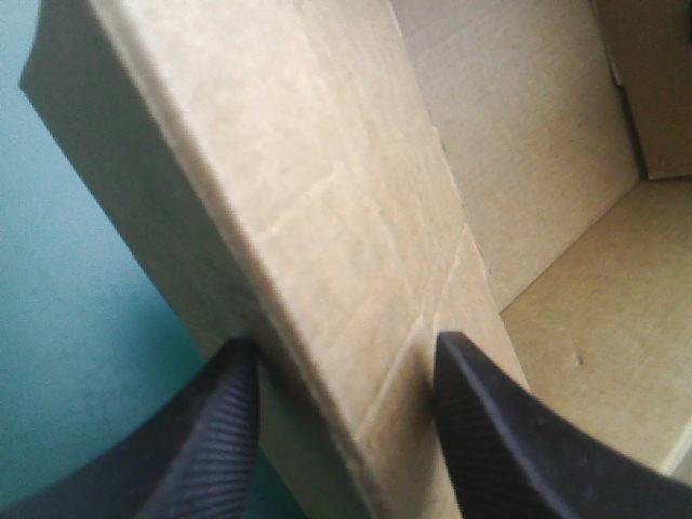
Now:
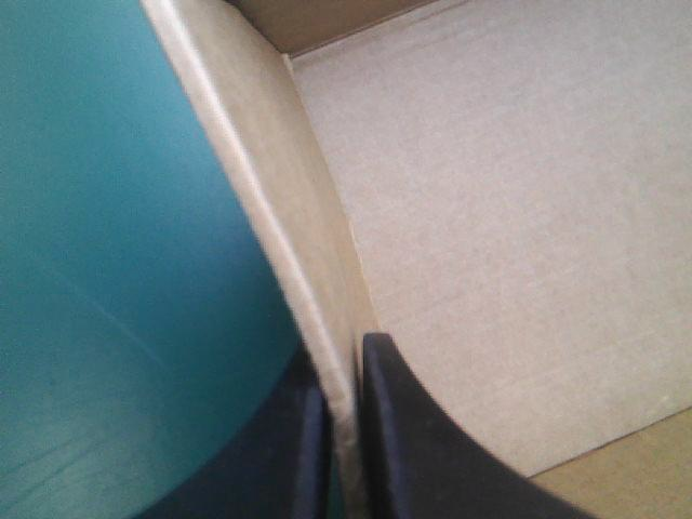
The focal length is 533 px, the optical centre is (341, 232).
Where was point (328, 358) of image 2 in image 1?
moved
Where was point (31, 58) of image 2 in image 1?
out of view
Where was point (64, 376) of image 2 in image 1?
out of view
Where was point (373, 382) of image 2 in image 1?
on the gripper
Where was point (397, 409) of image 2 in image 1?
on the gripper
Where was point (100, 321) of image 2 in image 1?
out of view
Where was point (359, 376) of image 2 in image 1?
on the gripper
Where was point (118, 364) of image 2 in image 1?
out of view
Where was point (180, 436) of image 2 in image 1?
out of view
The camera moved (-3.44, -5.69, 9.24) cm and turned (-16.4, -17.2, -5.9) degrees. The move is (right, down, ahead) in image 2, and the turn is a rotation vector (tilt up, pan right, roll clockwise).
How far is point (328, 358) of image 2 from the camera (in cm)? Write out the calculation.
Same point in image 1: it moved, so can't triangulate
Estimated depth ≈ 9.2 cm
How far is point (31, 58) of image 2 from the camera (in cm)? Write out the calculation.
Same point in image 1: out of view, so can't triangulate
Estimated depth ≈ 22.7 cm
